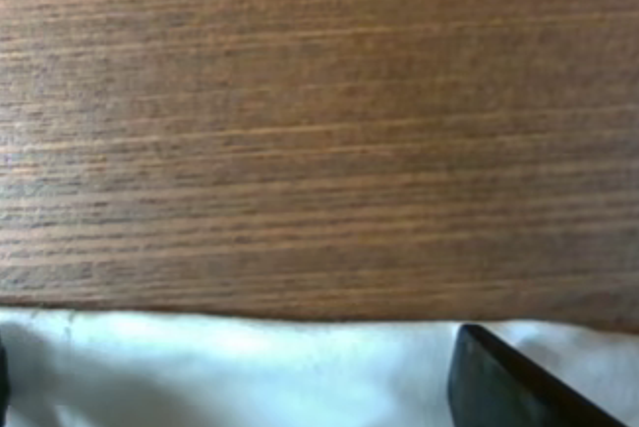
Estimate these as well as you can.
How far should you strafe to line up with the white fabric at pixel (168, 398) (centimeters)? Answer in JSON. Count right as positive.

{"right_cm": -1.0}

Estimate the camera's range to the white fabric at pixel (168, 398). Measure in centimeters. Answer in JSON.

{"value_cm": 10.3}

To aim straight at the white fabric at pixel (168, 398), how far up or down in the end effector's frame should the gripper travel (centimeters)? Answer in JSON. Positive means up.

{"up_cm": -1.2}

